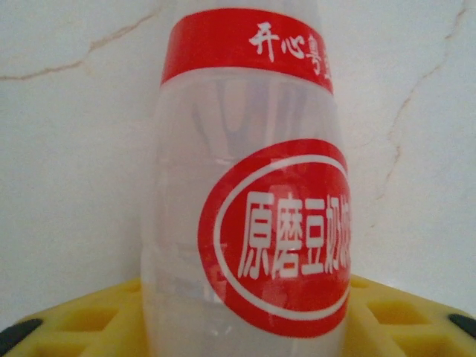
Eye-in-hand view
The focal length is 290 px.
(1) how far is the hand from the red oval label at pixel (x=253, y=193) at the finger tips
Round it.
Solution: Roughly 5 cm
